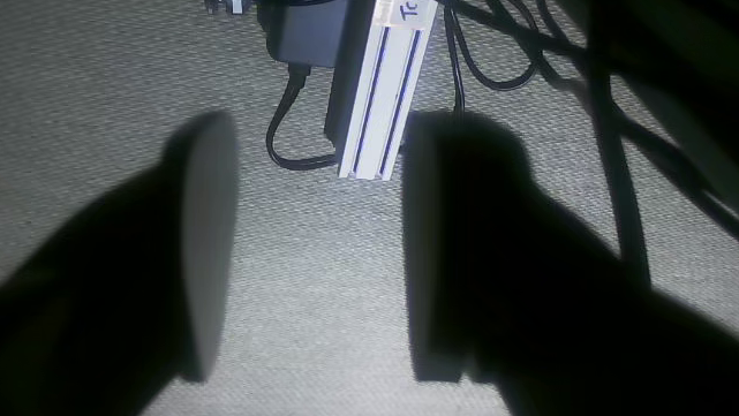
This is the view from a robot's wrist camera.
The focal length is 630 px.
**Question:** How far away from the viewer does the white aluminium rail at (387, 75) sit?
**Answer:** About 64.8 centimetres

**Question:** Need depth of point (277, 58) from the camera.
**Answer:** About 63.5 centimetres

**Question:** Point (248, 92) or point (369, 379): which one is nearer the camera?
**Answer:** Point (248, 92)

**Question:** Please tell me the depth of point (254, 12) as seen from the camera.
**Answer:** About 65.7 centimetres

